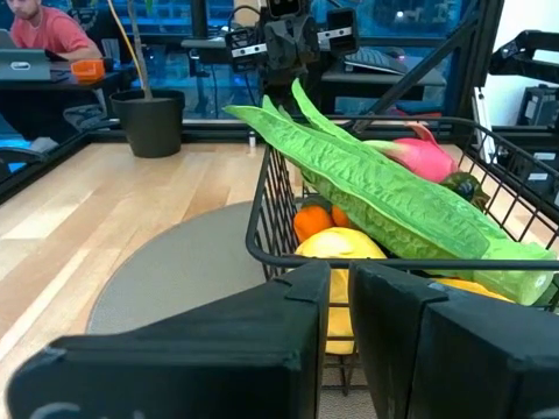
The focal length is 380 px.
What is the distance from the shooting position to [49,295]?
0.37 meters

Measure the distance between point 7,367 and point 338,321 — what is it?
0.841ft

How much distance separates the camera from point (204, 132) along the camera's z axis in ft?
2.78

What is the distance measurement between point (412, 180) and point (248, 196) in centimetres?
35.0

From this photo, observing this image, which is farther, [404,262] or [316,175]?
[316,175]

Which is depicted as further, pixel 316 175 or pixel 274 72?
pixel 274 72

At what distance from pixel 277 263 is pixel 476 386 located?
0.15 m

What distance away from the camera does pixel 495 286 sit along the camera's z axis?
8.17 inches

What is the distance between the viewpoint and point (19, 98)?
228.2cm

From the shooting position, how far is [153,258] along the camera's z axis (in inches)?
16.63

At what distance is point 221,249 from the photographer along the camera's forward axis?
17.11 inches

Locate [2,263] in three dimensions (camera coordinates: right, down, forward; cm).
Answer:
(-29.8, 5.9, 42.3)

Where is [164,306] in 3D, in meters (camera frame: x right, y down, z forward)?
(-0.104, 0.089, 0.350)

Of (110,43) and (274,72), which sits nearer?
(274,72)

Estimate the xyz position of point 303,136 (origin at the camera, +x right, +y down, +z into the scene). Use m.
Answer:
(0.021, -0.062, 0.324)

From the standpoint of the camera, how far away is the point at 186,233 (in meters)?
0.47

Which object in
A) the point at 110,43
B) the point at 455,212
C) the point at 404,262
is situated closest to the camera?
the point at 404,262

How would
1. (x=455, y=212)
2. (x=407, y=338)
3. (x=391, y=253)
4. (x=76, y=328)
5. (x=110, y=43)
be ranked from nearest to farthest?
(x=407, y=338) → (x=455, y=212) → (x=391, y=253) → (x=76, y=328) → (x=110, y=43)

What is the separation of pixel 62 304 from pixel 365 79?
127.6cm

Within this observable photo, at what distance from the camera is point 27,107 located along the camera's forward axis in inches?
90.78

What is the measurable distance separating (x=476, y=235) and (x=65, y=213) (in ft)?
1.68

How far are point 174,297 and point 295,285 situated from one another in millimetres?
315

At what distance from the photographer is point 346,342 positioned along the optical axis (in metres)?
0.23
